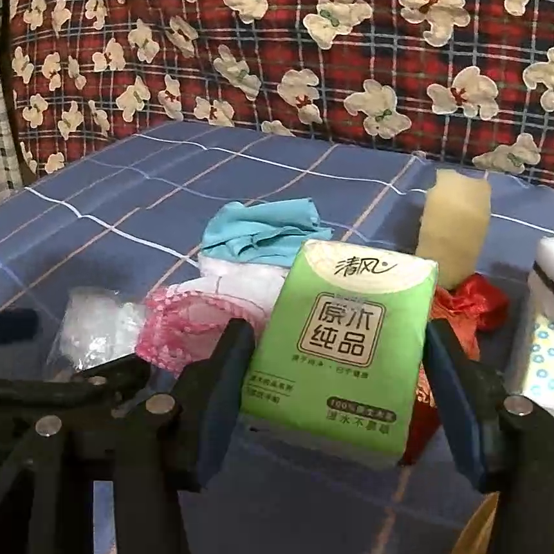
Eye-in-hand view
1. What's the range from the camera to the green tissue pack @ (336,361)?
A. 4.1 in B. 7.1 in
A. 4.1 in
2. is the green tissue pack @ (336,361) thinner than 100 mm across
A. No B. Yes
B. Yes
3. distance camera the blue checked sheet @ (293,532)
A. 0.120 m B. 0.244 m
A. 0.120 m
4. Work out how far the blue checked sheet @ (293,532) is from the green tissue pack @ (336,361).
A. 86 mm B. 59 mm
A. 86 mm
